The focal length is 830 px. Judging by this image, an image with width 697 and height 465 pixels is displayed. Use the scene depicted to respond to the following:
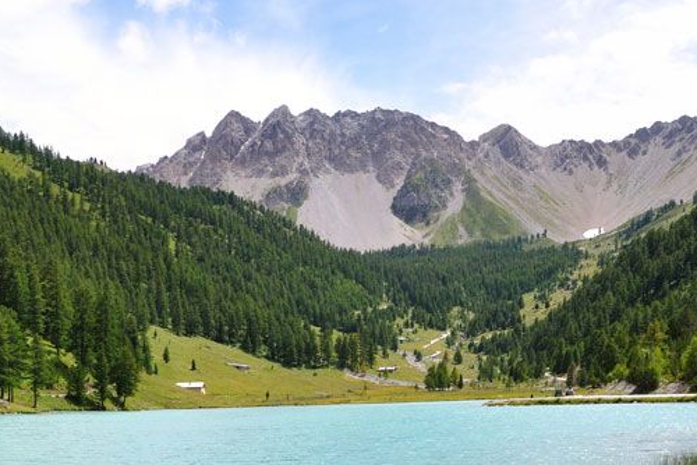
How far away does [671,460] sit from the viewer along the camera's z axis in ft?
150

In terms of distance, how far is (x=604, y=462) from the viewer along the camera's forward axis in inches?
1846

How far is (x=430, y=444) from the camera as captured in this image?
6531 cm

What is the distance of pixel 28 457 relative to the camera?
55.6 meters
